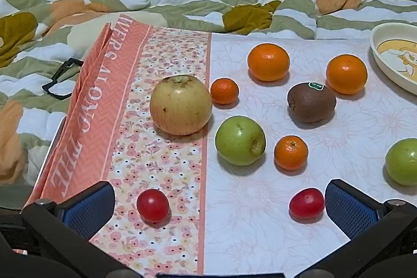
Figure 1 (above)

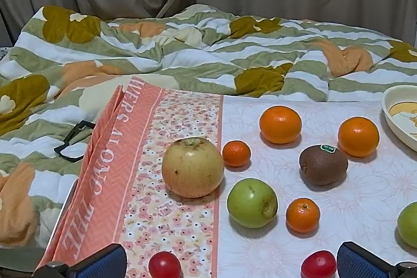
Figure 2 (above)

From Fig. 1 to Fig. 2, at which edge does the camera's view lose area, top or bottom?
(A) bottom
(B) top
A
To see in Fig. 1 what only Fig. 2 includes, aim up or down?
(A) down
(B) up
B
